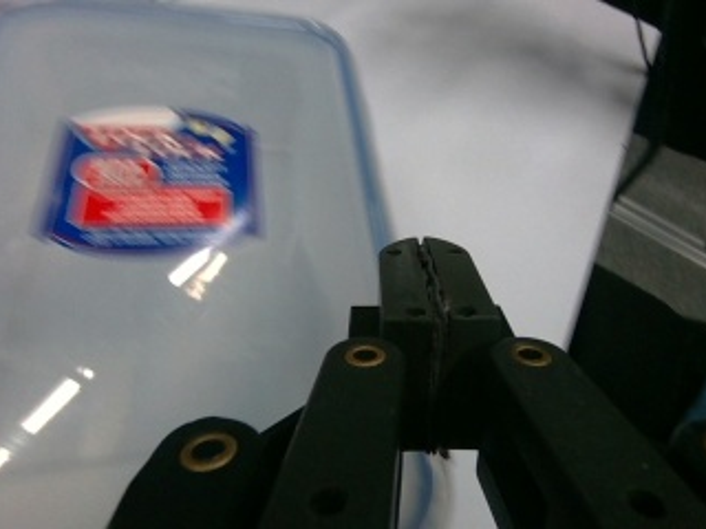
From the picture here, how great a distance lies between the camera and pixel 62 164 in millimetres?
218

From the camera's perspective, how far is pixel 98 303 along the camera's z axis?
184 millimetres

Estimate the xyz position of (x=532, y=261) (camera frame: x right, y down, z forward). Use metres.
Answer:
(0.090, -0.002, 0.236)

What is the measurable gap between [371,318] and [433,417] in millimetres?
22

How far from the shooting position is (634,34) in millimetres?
413

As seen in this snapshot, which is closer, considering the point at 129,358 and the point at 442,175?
the point at 129,358

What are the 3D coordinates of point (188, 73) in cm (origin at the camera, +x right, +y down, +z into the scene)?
(-9.1, -10.6, 27.0)

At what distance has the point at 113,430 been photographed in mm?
159

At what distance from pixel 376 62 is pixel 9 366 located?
0.256 meters

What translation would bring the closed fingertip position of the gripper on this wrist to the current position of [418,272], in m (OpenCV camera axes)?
(-0.001, -0.006, -0.015)

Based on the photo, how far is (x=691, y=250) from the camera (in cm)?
111.1

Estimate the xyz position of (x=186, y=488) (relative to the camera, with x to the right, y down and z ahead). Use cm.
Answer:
(-1.8, 2.5, 5.3)

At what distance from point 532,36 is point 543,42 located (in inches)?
0.42

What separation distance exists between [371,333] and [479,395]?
23 millimetres

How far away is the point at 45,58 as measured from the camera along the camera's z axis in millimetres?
254

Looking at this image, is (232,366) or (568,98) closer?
(232,366)

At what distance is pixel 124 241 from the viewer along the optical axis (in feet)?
0.660

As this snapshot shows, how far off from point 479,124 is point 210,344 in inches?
8.20

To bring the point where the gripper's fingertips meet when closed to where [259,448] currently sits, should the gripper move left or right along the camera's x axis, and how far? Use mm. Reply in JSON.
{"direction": "left", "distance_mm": 26}

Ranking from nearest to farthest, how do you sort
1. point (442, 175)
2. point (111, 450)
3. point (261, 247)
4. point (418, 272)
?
point (418, 272)
point (111, 450)
point (261, 247)
point (442, 175)

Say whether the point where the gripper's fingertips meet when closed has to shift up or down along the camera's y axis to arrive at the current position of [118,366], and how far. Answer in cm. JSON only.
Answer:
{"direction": "down", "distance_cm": 2.8}

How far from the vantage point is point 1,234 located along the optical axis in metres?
0.193

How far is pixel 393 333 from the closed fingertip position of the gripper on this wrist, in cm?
3.3

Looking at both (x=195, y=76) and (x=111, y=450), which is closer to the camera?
(x=111, y=450)

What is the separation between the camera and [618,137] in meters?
0.314

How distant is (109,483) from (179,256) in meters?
0.088

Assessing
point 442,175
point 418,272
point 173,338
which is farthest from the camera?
point 442,175
